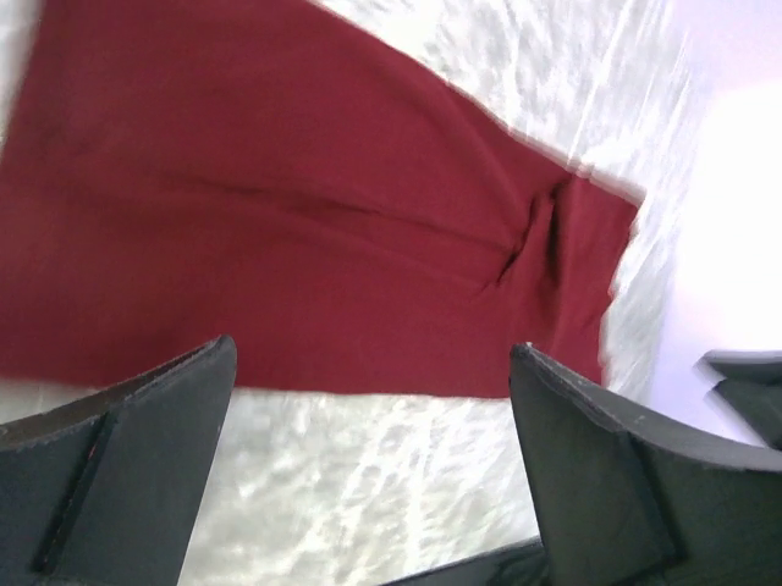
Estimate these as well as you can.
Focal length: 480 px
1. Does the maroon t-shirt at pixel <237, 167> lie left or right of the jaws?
left
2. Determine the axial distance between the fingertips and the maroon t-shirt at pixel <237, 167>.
5 in
